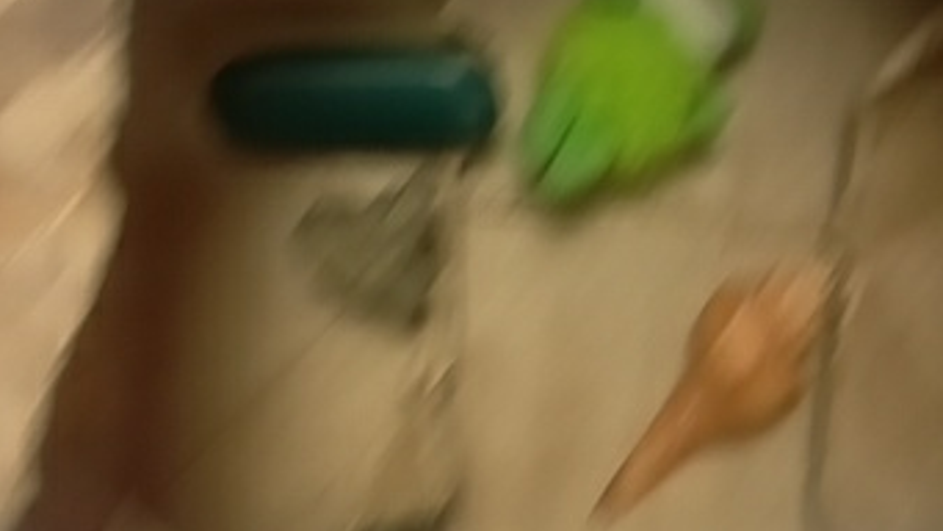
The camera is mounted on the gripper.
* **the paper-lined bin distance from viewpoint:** 5.3 inches
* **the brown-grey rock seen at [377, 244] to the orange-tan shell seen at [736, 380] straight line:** 3.7 inches
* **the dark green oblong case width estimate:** 1.0 inches
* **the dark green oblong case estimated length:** 2.8 inches
